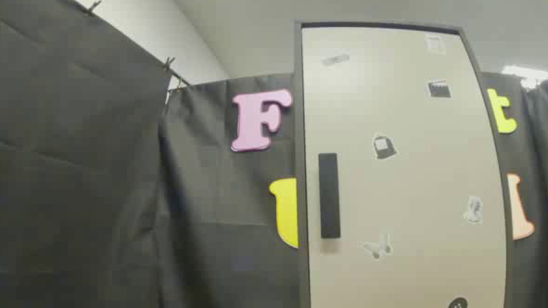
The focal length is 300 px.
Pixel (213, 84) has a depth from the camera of 1.58 metres.
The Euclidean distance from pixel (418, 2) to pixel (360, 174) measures 2.51 metres.
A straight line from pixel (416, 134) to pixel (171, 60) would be 1.51 metres long.
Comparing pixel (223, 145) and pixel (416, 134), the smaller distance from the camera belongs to pixel (416, 134).
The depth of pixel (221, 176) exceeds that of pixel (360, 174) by 0.78 metres.
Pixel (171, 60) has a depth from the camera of 1.59 metres.
